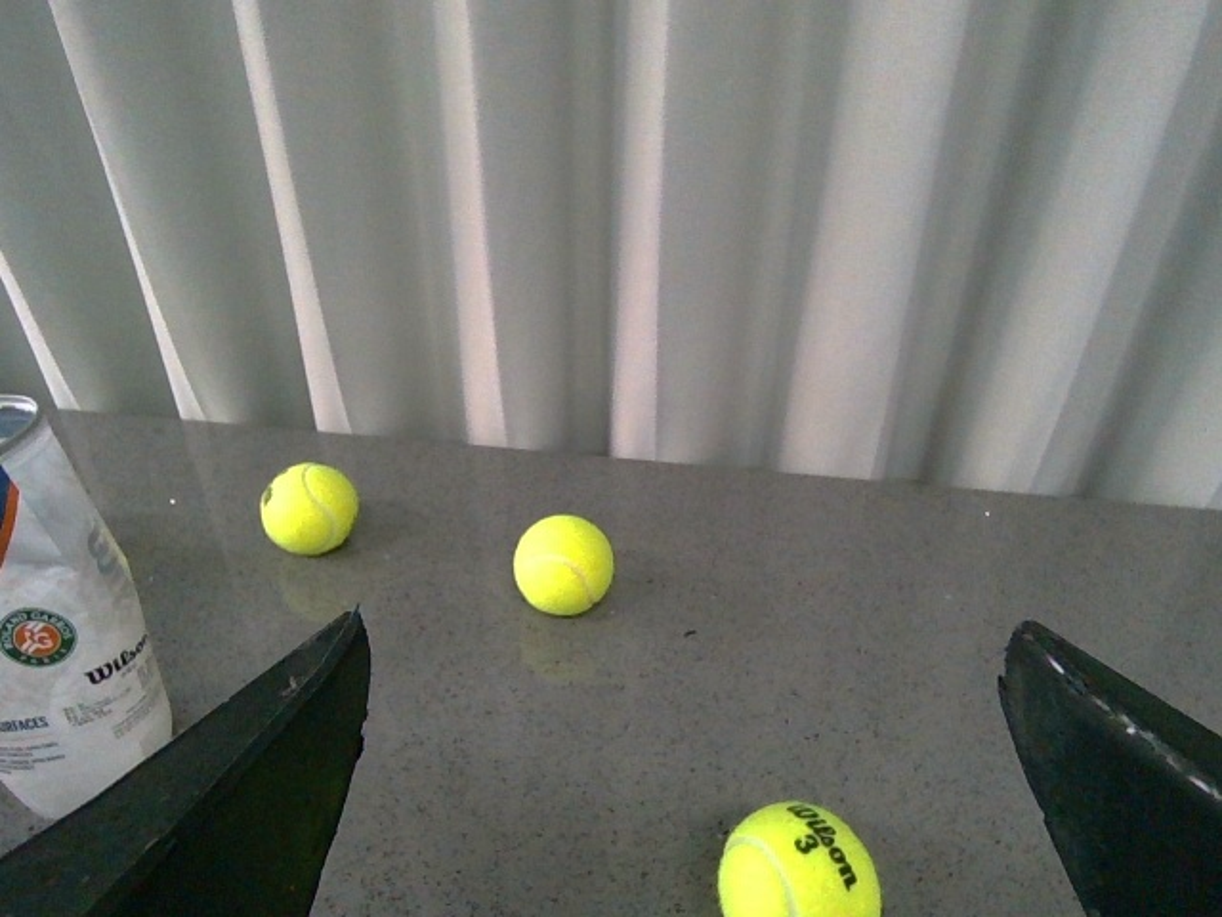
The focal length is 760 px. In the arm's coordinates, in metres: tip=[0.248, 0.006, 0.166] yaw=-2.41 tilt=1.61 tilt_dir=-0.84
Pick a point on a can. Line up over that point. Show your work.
Can: at (83, 688)
Where the gripper would land: below the image
Offset right in the image ≈ -0.246 m
Offset up in the image ≈ 0.168 m
Image right, in the arm's axes = (cos(yaw), sin(yaw)) = (cos(-2.41), sin(-2.41)) = (-0.744, -0.668)
Image up, in the arm's axes = (-sin(yaw), cos(yaw)) = (0.668, -0.744)
Move = offset right × image right + offset up × image up = -0.246 × (-0.744, -0.668) + 0.168 × (0.668, -0.744) = (0.295, 0.039) m
New position = tip + move = (0.248, 0.006) + (0.295, 0.039) = (0.543, 0.045) m
Distance to move = √(0.295² + 0.039²) = 0.298 m
Already lined up (within 0.02 m)? 0.298 ≥ 0.02, so no
